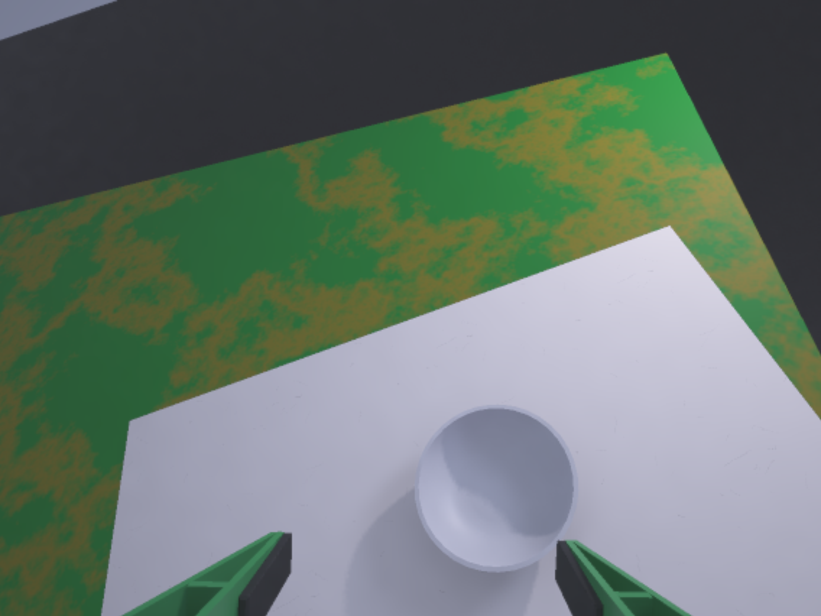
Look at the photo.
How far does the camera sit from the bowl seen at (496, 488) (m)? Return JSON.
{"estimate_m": 0.325}
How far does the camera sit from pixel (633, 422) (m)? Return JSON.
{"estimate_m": 0.329}
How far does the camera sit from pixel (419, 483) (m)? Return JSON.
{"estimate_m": 0.313}
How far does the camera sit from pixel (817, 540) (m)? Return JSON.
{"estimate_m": 0.270}
